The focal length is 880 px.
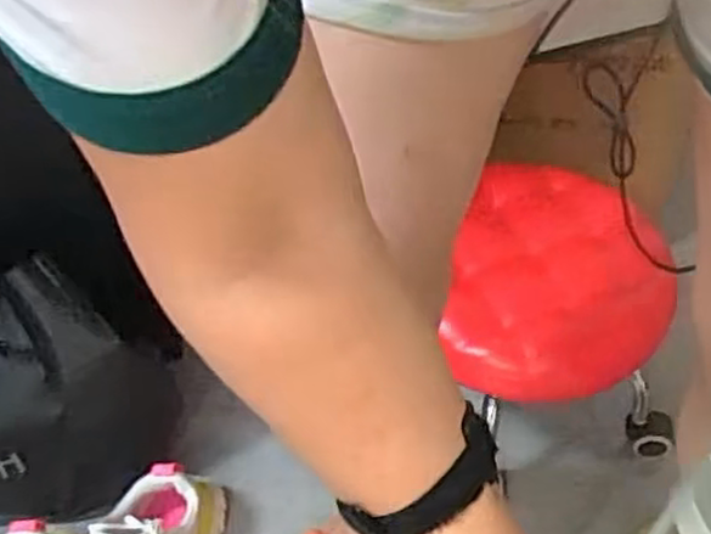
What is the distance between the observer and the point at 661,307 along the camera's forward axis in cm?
91.0

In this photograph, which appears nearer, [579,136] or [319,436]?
[319,436]

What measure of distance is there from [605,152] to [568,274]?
14.7 centimetres

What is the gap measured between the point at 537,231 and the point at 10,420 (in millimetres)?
573

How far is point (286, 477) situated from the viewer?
1.01 meters

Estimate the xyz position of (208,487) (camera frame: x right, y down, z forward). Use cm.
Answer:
(-15.7, 24.3, 98.5)

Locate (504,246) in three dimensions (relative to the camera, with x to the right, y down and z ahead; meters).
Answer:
(0.162, -0.022, 0.940)

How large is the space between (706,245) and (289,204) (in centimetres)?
37.6

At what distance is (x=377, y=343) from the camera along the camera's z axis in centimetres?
33.7

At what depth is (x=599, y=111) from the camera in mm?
835

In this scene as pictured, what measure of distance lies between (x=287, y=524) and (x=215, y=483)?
9.1cm

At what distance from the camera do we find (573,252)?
949mm

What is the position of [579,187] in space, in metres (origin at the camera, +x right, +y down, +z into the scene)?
(0.258, -0.091, 1.000)

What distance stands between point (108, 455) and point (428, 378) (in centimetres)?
71.7

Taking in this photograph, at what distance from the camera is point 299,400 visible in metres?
0.32

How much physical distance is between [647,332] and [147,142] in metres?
0.73

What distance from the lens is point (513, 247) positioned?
942 millimetres

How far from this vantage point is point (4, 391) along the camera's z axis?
36.95 inches

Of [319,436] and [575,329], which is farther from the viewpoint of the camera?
[575,329]

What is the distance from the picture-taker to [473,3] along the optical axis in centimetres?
50.7
